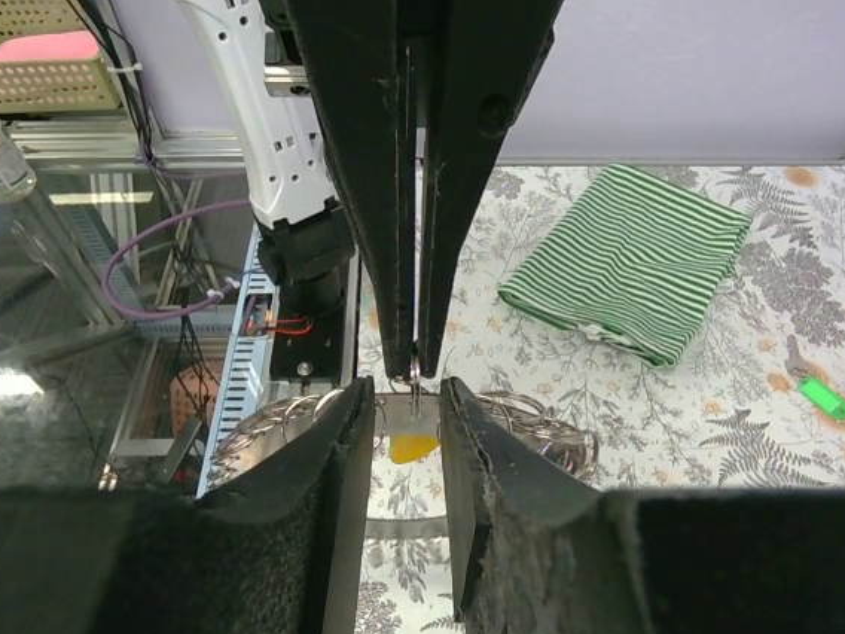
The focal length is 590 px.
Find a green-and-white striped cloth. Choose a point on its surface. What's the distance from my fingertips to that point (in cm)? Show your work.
Where the fingertips would meet: at (408, 387), depth ≈ 14.9 cm
Green-and-white striped cloth: at (633, 264), depth ≈ 65.6 cm
Forward = object depth - fingertip depth = 65.6 - 14.9 = 50.7 cm
Right of the fingertips ≈ 25.1 cm
Down from the fingertips ≈ -7.6 cm
Straight-line distance = √(forward² + right² + down²) = √(50.7² + 25.1² + (-7.6)²) = 57.1 cm
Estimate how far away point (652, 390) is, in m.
0.570
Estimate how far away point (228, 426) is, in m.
0.542
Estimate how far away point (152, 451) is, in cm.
52.9
